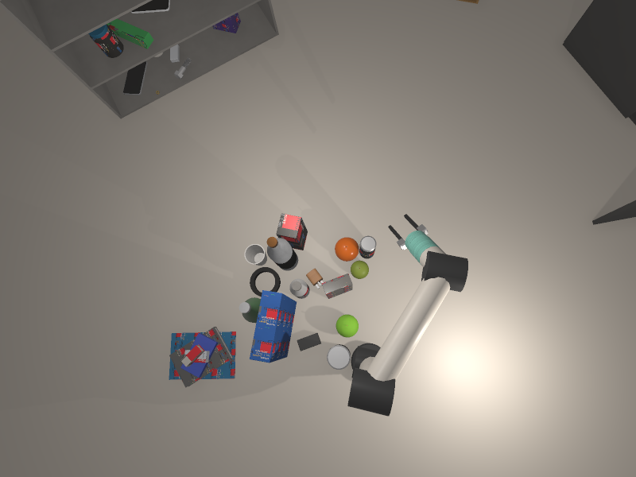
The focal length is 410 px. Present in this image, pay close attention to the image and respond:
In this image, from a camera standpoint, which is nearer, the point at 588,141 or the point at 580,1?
the point at 588,141

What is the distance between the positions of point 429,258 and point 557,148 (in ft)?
2.67

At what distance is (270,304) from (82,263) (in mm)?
855

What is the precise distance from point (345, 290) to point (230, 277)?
0.42 m

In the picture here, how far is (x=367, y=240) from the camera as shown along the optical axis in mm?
1334

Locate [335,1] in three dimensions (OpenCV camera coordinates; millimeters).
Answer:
(74, -985, 1712)

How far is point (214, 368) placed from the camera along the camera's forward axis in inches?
54.33

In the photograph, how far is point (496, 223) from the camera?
1447 mm

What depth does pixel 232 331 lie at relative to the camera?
4.678 ft

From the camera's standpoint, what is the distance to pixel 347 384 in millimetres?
1366

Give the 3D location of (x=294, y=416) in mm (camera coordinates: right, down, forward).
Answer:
(-77, 585, 1357)

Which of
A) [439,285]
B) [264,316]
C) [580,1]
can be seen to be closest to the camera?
[439,285]

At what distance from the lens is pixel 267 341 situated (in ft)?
3.66

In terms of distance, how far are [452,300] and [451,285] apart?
1.226 feet

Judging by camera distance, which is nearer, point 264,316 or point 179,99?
point 264,316

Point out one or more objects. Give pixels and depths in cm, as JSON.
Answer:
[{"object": "bottle", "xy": [300, 288], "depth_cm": 131.1}, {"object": "box", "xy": [273, 327], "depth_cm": 112.2}]

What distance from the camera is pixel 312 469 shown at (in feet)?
4.32

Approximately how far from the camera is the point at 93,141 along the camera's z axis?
165.4cm
